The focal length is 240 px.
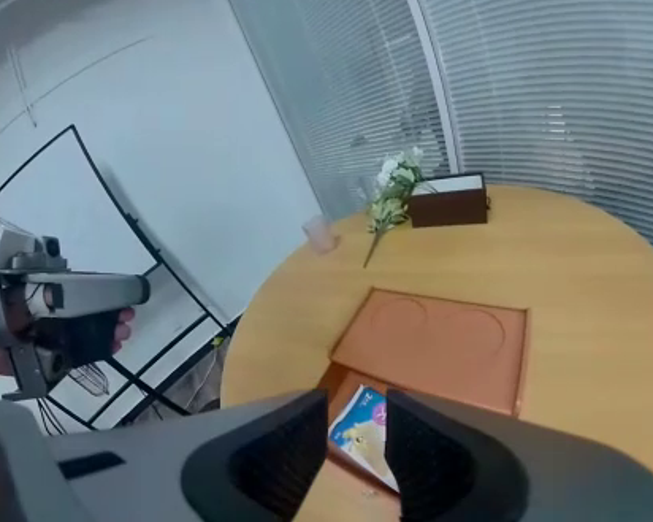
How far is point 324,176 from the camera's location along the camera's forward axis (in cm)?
161.6

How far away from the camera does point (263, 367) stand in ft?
1.530

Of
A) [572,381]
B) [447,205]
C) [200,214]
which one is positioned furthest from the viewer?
[200,214]

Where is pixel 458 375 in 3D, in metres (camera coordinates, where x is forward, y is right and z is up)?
(0.232, 0.150, -0.131)

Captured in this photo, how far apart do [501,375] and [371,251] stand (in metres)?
0.468

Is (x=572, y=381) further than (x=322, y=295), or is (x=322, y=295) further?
(x=322, y=295)

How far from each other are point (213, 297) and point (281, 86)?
1575 mm

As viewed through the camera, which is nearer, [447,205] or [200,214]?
[447,205]

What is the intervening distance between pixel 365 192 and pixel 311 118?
54.5cm

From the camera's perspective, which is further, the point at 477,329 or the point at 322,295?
the point at 322,295

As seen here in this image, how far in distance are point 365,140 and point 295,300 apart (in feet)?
2.952

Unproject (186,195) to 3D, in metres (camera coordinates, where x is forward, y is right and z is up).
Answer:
(1.542, -0.959, 0.446)

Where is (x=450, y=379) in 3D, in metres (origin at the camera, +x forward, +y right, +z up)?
(0.231, 0.140, -0.136)

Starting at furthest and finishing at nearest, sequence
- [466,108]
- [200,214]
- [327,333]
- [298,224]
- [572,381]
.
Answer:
[298,224] > [200,214] > [466,108] > [327,333] > [572,381]

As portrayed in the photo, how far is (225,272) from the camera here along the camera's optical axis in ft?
6.019

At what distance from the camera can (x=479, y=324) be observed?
0.268m

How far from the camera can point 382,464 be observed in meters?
0.225

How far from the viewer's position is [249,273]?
1.930m

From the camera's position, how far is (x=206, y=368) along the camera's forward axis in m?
1.816

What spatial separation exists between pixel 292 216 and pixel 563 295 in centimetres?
180.3

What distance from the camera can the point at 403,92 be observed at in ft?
2.623

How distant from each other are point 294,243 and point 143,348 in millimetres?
1455

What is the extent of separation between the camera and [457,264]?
18.70 inches
